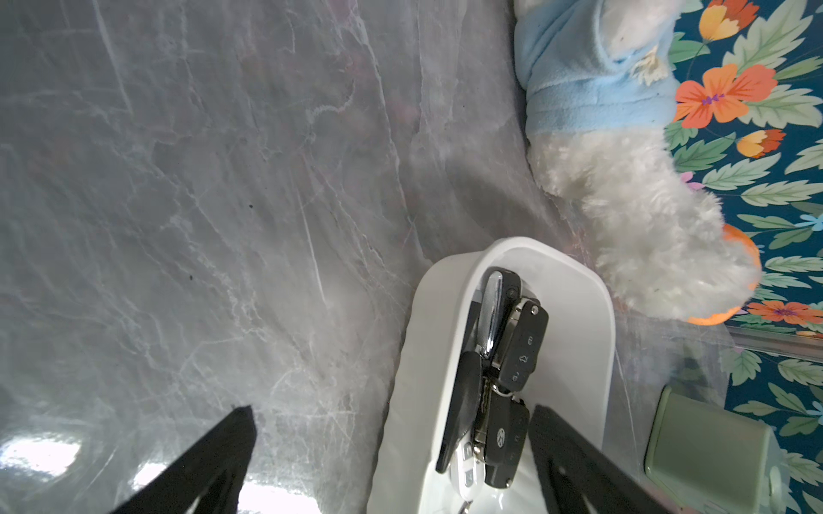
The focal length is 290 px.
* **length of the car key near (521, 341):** 6.4 cm.
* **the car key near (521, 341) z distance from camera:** 21.2 cm.
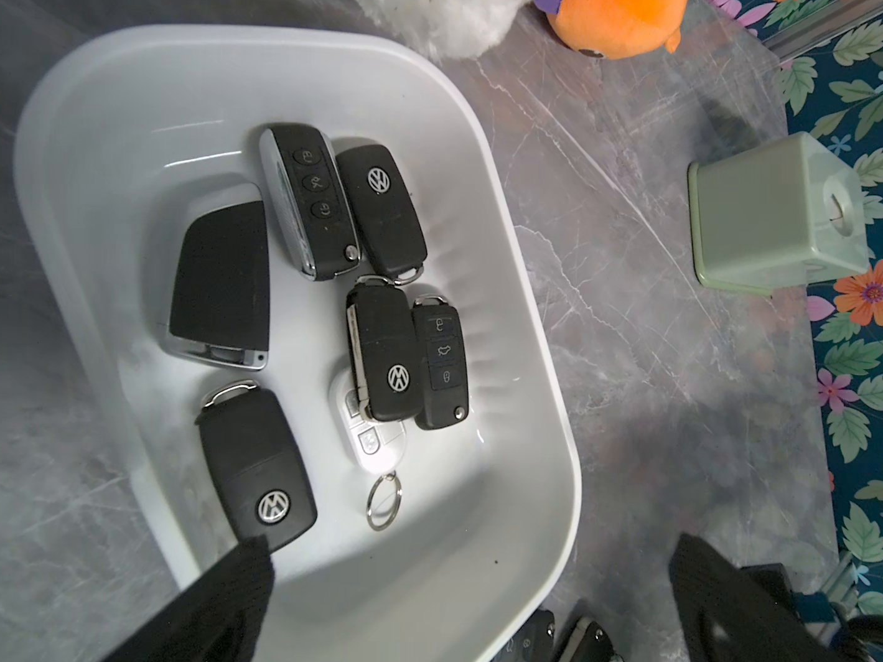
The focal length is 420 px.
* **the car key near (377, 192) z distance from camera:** 21.5 cm.
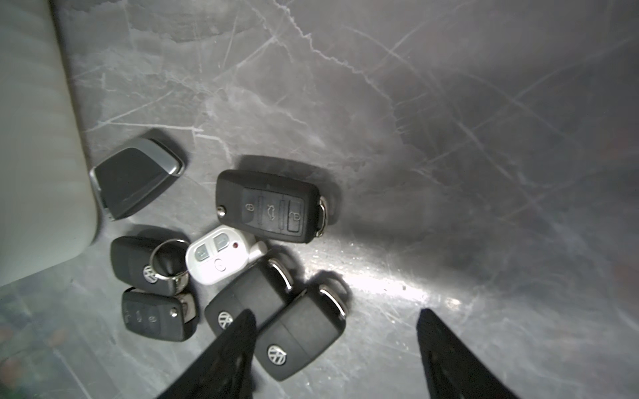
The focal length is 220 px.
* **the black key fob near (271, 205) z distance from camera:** 12.6 cm.
